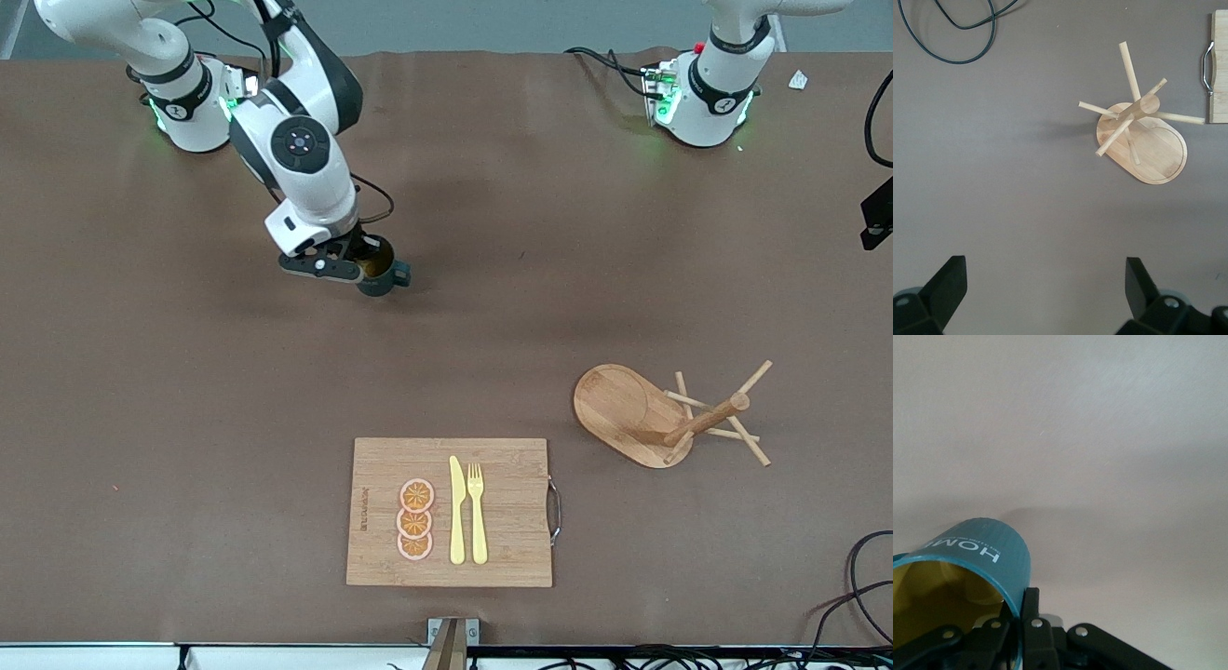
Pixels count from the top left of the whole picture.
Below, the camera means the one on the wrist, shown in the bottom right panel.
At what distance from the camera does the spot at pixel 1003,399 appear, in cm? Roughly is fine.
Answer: 24
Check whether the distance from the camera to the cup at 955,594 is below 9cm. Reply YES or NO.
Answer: NO
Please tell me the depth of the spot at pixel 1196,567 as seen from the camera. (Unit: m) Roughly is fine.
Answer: 0.29
